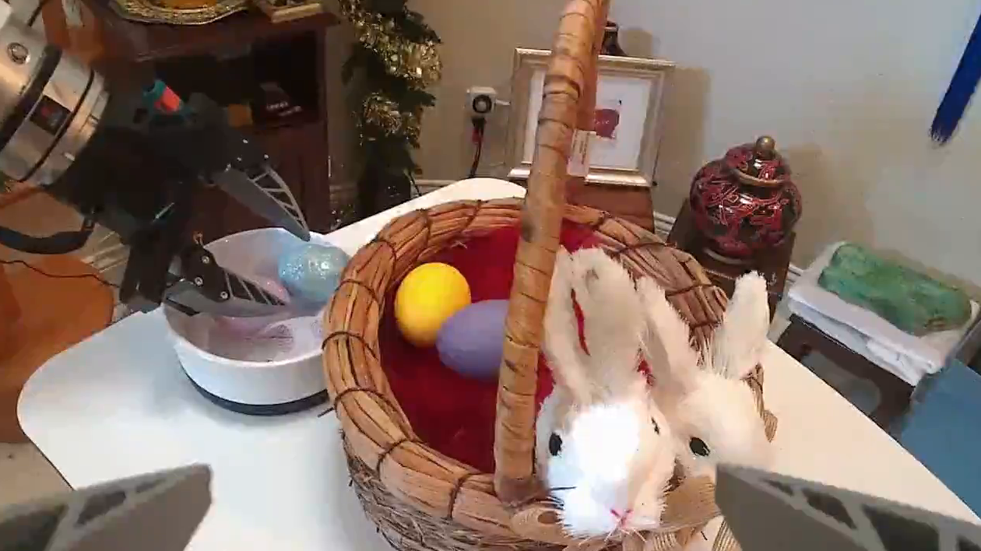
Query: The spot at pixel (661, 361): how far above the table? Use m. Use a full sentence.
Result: Measured up from the table, the spot at pixel (661, 361) is at 0.174 m.
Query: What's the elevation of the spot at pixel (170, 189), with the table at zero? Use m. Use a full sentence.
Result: The spot at pixel (170, 189) is 0.143 m above the table.
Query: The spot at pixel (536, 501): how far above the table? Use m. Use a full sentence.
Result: Measured up from the table, the spot at pixel (536, 501) is at 0.125 m.
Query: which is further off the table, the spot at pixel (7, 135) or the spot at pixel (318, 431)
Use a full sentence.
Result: The one that's higher is the spot at pixel (7, 135).
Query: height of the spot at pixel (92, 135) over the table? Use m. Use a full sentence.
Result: Measured up from the table, the spot at pixel (92, 135) is at 0.180 m.
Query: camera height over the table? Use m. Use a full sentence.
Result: The lens's height over the table is 0.389 m.
